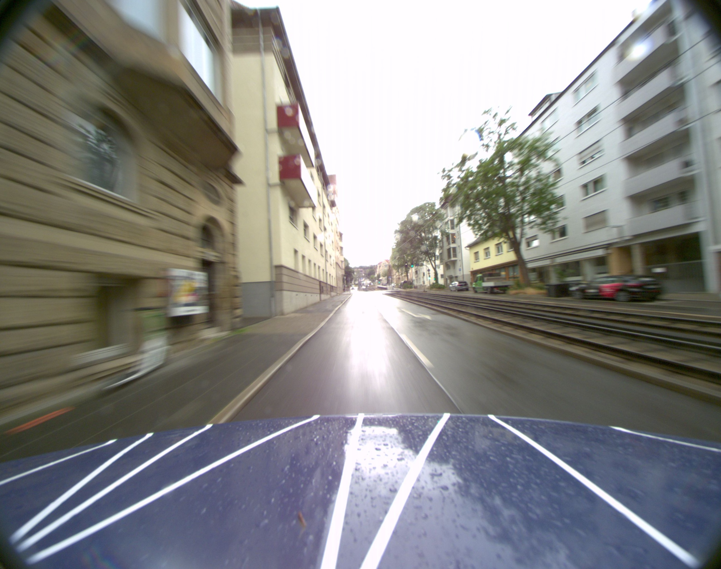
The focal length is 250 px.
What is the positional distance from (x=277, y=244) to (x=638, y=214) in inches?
930

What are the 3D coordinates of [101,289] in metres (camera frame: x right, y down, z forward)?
(-4.81, 0.05, 4.68)

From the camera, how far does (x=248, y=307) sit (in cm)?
1332

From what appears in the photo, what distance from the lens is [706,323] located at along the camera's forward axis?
24.4 feet

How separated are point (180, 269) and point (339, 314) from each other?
9240mm

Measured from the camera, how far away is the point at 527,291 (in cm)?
2196

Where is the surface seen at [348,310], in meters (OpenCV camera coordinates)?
(-0.90, 1.54, 16.81)

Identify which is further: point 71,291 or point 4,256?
point 71,291

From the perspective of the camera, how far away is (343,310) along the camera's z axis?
17.0m

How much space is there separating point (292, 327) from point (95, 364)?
19.4 ft

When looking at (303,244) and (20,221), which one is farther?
(303,244)

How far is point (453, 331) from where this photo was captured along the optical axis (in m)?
8.82

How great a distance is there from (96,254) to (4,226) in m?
1.07

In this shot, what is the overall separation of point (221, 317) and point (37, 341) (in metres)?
4.63

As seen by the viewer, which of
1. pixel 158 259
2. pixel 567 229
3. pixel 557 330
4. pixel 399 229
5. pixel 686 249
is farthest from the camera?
pixel 399 229

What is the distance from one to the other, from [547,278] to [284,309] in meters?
26.9

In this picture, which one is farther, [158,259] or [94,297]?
[158,259]

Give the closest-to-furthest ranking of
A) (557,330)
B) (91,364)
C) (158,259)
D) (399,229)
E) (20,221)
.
(20,221) < (91,364) < (158,259) < (557,330) < (399,229)

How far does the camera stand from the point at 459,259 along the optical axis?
4832 cm

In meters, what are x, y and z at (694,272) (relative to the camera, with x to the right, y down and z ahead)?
(22.13, -0.98, 16.86)

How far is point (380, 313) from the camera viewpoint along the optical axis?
581 inches

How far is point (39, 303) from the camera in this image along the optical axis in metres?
3.32

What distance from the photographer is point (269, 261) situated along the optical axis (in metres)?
13.4
